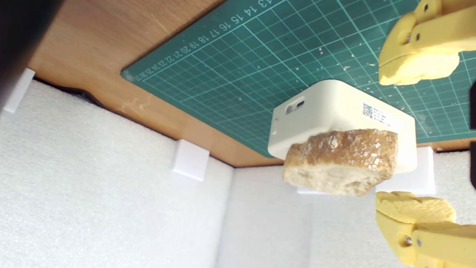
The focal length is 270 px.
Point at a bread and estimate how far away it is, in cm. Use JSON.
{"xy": [340, 160], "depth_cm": 23.6}
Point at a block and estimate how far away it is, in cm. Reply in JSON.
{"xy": [334, 107], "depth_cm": 27.0}
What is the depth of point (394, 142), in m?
0.220
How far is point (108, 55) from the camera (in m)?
0.336
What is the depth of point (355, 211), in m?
0.436
